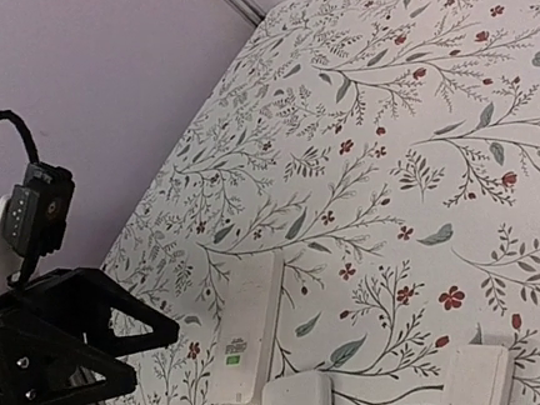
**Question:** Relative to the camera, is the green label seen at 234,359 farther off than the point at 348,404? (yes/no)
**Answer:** yes

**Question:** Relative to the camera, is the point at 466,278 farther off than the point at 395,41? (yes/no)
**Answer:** no

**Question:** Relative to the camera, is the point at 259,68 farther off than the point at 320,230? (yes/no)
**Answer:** yes

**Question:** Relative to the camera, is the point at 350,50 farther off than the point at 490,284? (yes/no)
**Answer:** yes

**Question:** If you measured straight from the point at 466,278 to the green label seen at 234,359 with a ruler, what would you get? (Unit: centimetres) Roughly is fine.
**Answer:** approximately 19 cm

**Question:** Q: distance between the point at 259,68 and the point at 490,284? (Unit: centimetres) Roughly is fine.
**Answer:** approximately 51 cm

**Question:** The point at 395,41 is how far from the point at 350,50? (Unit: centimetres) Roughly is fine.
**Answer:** approximately 7 cm

